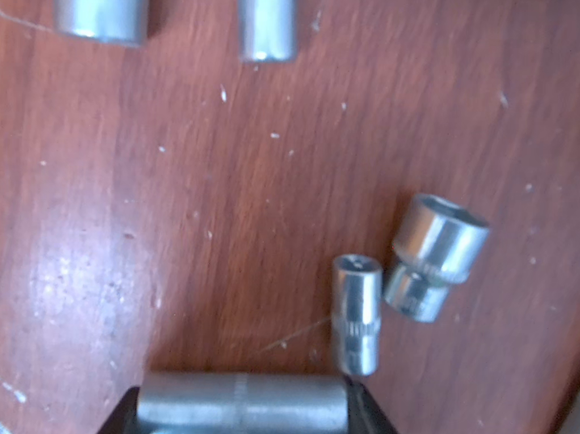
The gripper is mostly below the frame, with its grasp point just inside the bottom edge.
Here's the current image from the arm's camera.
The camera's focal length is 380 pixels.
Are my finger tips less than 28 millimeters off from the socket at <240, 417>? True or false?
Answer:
true
